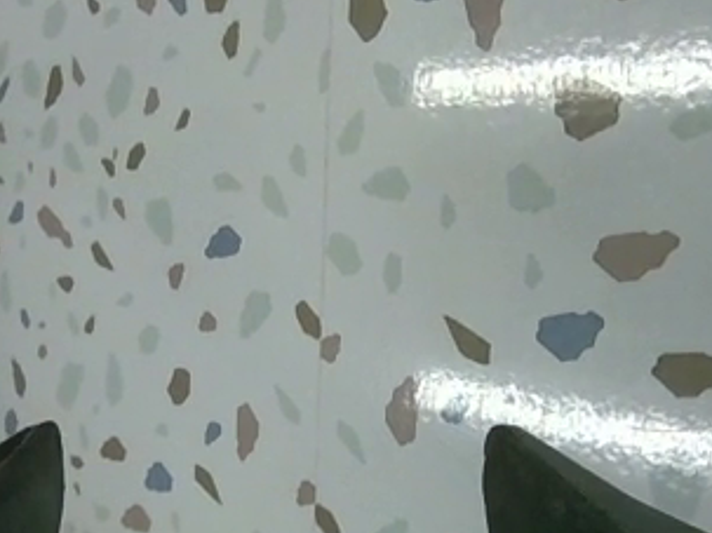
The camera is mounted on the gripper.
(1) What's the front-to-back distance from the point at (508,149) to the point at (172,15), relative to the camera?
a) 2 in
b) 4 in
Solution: b)
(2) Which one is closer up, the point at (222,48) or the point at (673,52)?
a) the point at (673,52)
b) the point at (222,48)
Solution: a)
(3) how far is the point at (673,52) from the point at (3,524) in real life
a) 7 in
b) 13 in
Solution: a)
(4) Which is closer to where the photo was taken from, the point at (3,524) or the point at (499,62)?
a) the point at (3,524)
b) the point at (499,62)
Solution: a)
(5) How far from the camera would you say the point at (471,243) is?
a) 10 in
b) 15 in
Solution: a)
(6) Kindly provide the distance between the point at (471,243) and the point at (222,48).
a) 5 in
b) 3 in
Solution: a)
